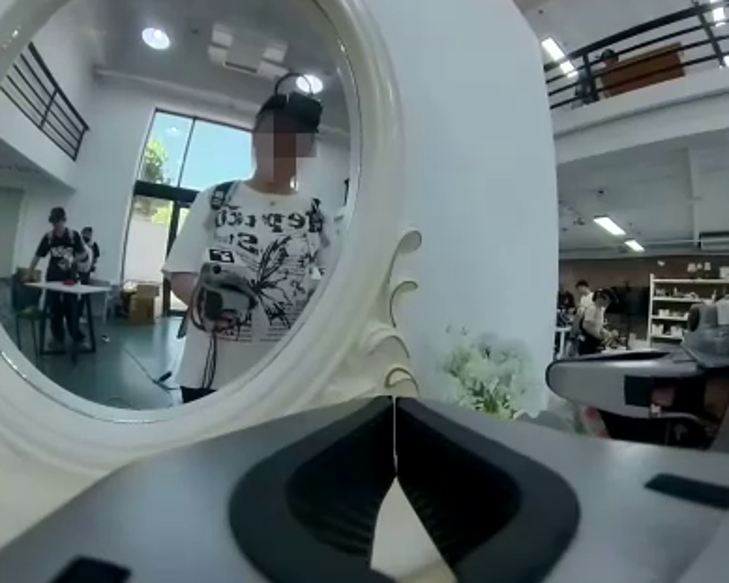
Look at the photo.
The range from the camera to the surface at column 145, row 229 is 10 inches.
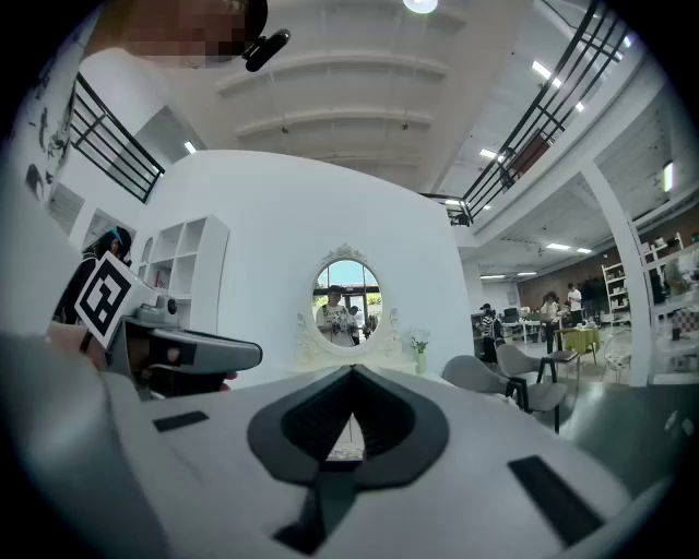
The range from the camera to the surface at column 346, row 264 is 45 inches.
